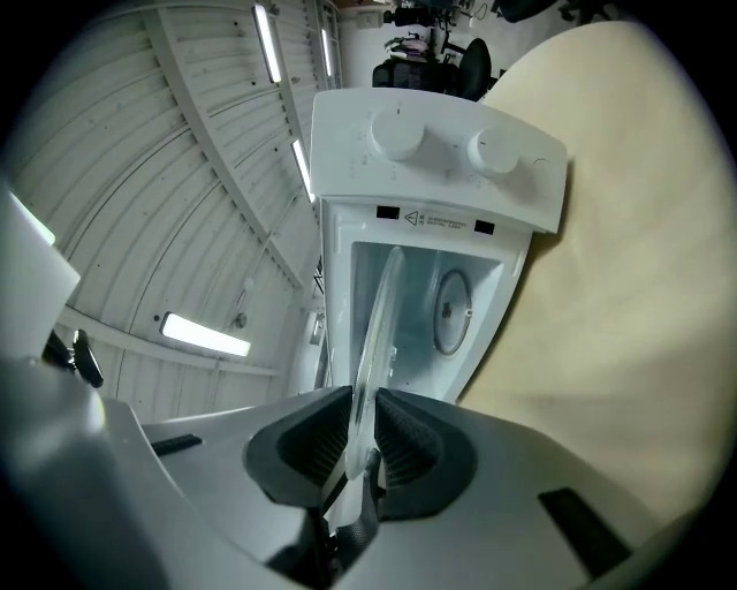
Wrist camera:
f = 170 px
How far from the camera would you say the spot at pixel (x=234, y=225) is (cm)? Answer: That's 192.9 cm.
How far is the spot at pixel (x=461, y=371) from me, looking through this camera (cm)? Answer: About 25.0 cm from the camera.
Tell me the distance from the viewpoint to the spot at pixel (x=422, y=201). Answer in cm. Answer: That's 13.8 cm.
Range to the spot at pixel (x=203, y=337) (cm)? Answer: That's 130.1 cm.
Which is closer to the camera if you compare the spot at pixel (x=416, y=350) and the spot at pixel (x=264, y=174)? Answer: Pretty sure it's the spot at pixel (x=416, y=350).
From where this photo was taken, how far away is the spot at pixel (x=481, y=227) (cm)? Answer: I'd estimate 14.8 cm.
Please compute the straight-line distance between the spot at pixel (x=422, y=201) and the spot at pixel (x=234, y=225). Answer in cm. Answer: 271.5 cm
